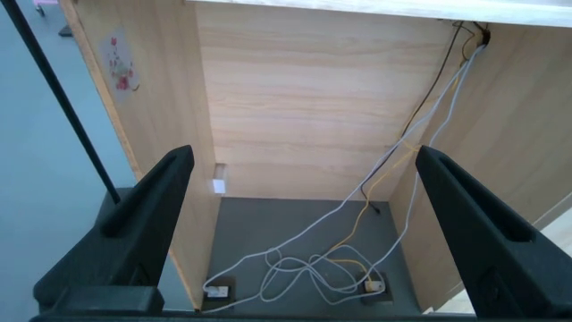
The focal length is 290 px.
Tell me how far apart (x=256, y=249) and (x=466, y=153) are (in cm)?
78.8

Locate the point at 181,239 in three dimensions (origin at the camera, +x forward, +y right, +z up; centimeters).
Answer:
(72.1, -25.4, -16.4)

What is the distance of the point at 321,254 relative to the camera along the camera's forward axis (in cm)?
117.1

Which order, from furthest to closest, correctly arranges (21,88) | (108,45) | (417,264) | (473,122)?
(21,88), (417,264), (473,122), (108,45)

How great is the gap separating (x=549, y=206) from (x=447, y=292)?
0.435 metres

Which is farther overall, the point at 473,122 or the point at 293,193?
the point at 293,193

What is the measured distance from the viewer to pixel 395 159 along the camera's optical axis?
3.805 ft

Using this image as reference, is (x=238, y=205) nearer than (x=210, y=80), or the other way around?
(x=210, y=80)

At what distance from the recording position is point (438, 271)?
38.67 inches

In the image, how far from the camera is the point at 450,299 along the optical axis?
928mm

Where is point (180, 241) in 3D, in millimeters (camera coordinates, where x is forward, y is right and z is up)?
(703, -252, -166)

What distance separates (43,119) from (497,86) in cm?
198.7

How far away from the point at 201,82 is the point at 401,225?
927mm

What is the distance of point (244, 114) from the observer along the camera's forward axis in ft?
3.261

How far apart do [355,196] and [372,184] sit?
0.095m

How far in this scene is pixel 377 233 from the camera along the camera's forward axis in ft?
4.080

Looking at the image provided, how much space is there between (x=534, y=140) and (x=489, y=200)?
2.475ft

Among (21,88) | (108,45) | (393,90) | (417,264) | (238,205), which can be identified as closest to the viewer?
(108,45)

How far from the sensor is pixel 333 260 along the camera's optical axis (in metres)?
1.157

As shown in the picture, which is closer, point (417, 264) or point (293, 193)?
point (417, 264)

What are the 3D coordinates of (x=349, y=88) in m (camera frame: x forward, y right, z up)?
(0.934, 0.194, 0.258)

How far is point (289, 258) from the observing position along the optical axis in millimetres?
1147

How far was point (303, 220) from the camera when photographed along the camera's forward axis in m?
1.256
